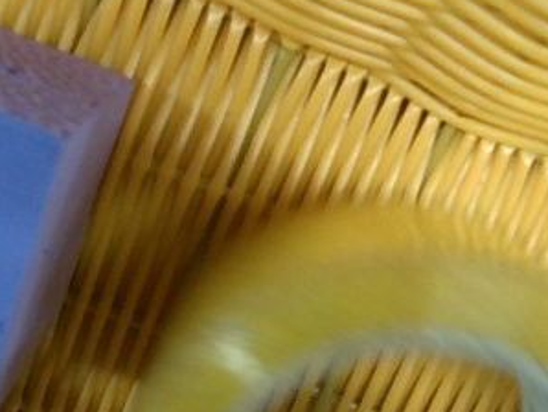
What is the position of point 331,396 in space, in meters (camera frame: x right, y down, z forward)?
(0.014, 0.047, 0.172)

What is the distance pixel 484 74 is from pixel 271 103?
0.147ft

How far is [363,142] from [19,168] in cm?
8.1

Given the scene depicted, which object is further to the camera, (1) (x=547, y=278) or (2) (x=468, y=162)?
(2) (x=468, y=162)

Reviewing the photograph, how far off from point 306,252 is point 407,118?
49 mm

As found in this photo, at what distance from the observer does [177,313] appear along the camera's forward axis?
6.56 inches

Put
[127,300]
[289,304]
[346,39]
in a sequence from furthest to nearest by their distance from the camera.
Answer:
[127,300]
[346,39]
[289,304]

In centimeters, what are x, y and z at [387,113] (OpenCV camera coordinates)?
(2.4, -2.0, 15.9)

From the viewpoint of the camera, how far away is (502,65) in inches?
5.28

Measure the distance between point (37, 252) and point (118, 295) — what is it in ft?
0.188

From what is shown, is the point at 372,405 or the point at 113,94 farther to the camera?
the point at 372,405

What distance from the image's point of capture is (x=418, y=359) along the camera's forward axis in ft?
0.559

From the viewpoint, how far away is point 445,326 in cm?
12.1

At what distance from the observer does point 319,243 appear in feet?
0.425

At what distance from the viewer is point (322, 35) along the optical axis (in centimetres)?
14.8

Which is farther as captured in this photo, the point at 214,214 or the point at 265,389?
the point at 214,214

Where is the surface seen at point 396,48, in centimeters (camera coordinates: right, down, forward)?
(2.3, -3.0, 14.1)

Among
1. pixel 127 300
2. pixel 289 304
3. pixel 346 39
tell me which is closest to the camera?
pixel 289 304

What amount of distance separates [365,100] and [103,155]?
57mm

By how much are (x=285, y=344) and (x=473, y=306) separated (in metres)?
0.032

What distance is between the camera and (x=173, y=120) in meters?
0.159

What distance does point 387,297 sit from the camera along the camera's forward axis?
12.0cm

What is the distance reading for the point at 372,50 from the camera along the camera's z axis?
0.145 metres
